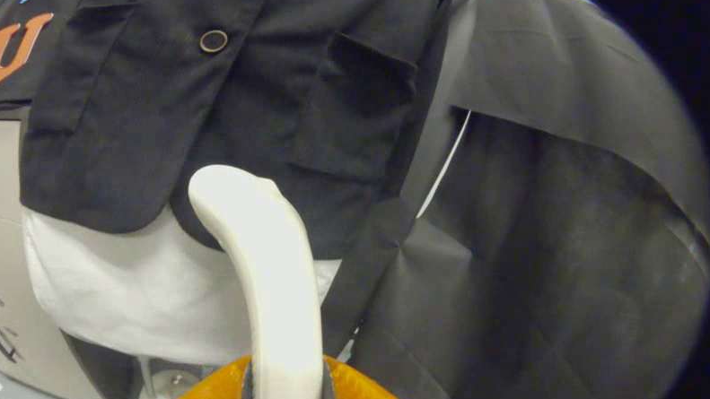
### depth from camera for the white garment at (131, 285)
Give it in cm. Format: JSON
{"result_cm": 19.7}

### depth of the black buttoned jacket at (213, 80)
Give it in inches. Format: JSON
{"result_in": 7.5}

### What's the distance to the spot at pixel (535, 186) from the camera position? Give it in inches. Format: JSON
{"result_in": 24.4}

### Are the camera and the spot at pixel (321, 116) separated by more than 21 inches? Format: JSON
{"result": false}

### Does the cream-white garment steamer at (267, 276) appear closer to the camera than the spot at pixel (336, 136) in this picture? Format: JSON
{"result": true}

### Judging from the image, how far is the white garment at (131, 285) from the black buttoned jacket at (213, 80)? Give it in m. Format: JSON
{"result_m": 0.217}

